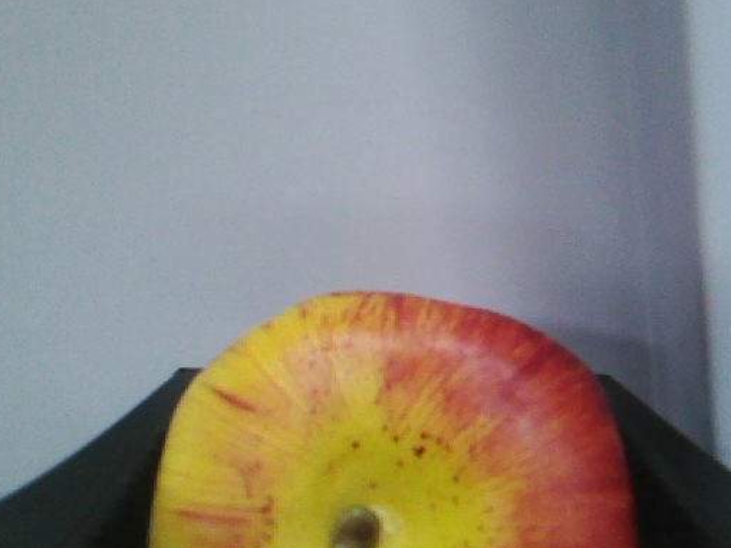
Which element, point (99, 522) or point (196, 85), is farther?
point (196, 85)

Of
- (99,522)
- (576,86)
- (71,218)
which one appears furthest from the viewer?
(71,218)

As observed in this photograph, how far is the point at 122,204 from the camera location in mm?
152

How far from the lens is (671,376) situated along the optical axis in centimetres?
13.0

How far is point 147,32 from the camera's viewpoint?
0.456 feet

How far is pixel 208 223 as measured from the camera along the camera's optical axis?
0.486 ft

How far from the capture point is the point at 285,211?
143 millimetres

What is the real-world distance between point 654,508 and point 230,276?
0.312 feet

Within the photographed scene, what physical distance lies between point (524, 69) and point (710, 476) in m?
0.073

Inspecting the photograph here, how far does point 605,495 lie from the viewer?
7.9 cm

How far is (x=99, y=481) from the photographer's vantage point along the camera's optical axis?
82mm

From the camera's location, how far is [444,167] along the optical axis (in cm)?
13.2

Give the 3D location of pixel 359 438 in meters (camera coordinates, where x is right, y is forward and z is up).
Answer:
(-0.001, 0.087, -0.020)

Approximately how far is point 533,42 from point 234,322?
8.4cm

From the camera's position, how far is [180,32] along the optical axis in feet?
0.450

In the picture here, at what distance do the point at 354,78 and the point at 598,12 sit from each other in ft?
0.146

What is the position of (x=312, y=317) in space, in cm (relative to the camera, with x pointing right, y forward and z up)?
(-0.7, 9.3, -0.6)

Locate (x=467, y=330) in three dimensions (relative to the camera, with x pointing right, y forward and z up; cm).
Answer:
(1.3, 9.0, -0.7)

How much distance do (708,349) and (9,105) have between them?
14.7 cm

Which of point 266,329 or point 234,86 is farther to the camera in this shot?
point 234,86

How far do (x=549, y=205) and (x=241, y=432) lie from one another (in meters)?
0.076

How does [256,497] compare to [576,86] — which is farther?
[576,86]

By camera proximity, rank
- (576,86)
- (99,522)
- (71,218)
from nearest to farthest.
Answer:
(99,522), (576,86), (71,218)
